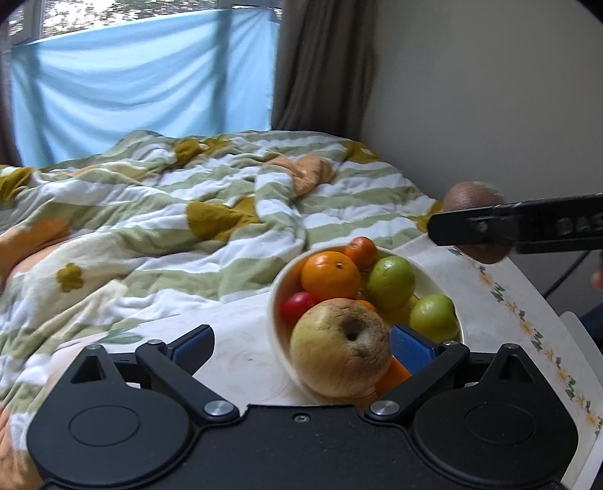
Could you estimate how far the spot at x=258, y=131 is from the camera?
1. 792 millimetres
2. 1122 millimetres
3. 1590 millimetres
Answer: 2. 1122 millimetres
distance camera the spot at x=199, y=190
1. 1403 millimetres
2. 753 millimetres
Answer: 2. 753 millimetres
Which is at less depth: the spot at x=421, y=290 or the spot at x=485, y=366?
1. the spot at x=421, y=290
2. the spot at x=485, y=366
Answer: 2. the spot at x=485, y=366
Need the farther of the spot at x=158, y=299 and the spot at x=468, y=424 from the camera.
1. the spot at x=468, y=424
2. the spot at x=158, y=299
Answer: 2. the spot at x=158, y=299
